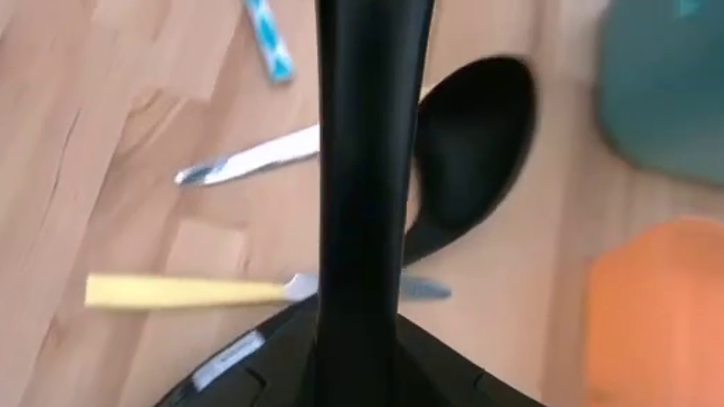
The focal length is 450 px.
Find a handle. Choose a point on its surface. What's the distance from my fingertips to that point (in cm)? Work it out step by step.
Where the fingertips would meet: pixel (356, 331), depth ≈ 10.9 cm
Handle: pixel (116, 291), depth ≈ 25.0 cm
Ahead = object depth - fingertip depth = 25.0 - 10.9 = 14.1 cm
Right of the fingertips ≈ -11.9 cm
Down from the fingertips ≈ 0.2 cm
Distance = √(ahead² + right² + down²) = √(14.1² + (-11.9)² + 0.2²) = 18.5 cm
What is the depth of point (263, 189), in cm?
28.7
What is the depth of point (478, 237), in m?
0.299
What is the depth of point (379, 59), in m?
0.069
